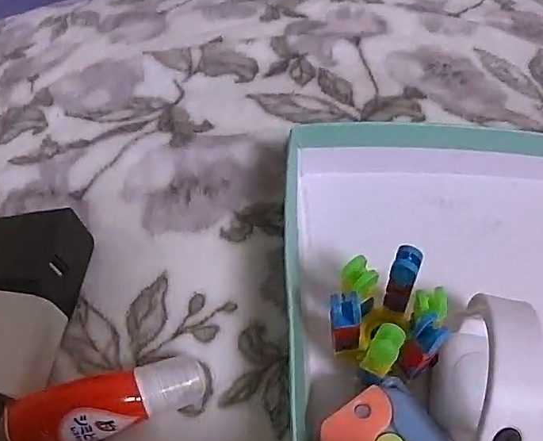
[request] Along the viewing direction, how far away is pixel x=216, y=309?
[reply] around 0.194 m
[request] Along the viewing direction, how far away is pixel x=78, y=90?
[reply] around 0.275 m
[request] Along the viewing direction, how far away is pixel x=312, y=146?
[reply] around 0.216 m
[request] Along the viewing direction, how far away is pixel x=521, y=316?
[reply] around 0.137 m
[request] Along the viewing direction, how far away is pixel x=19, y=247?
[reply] around 0.187 m
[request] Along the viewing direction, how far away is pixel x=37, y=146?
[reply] around 0.262 m
